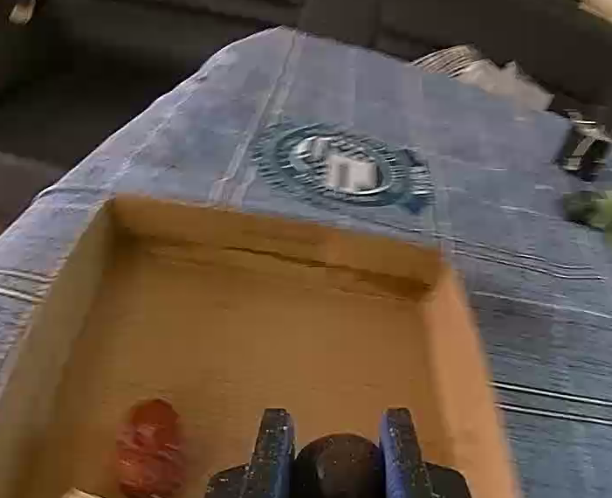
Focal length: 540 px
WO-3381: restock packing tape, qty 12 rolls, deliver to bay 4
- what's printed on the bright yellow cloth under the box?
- The cloth is blue, not yellow; it has a round emblem.
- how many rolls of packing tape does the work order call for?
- 12 rolls
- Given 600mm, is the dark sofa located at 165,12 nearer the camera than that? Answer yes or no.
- no
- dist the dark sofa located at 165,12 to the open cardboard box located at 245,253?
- 1254mm
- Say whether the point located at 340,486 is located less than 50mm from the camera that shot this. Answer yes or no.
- no
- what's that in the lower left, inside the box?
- It's a shiny, reddish, oval item that looks like a date or small fruit.
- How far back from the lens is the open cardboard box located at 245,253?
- 309mm
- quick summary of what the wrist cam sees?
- A gripper over an open cardboard box with a reddish oval item inside, set on a blue denim-look cloth with dark furniture behind.
